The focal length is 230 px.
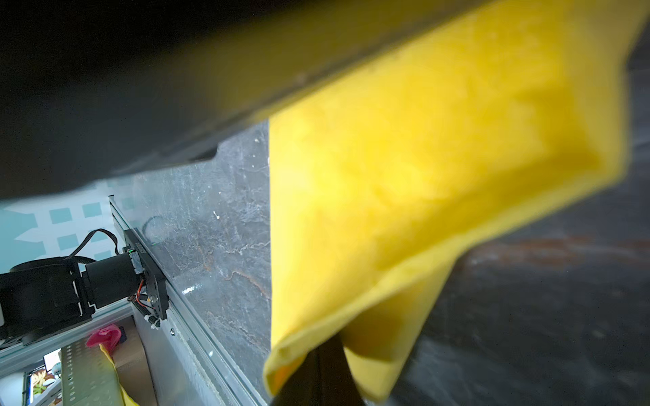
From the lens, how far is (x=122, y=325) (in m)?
0.611

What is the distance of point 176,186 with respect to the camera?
201 mm

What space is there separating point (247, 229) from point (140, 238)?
34.2 cm

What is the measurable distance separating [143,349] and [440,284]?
782 mm

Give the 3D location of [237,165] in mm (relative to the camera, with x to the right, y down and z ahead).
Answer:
(-45, -15, 126)

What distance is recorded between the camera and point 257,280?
13.4 cm

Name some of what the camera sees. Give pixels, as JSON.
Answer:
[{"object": "napkin", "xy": [421, 158]}]

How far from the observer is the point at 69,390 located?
48.1 cm

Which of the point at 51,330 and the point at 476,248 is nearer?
the point at 476,248

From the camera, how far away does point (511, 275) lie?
53 millimetres

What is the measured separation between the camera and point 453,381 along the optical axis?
0.219 feet

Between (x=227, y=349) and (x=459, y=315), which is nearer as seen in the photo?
(x=459, y=315)

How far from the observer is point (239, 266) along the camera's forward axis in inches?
5.78

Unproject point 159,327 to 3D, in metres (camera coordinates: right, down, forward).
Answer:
(-0.271, 0.213, 0.385)

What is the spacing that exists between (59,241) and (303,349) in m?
0.728

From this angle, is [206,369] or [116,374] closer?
[206,369]

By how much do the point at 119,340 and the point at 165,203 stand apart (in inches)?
23.42

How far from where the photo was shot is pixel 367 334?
0.253ft
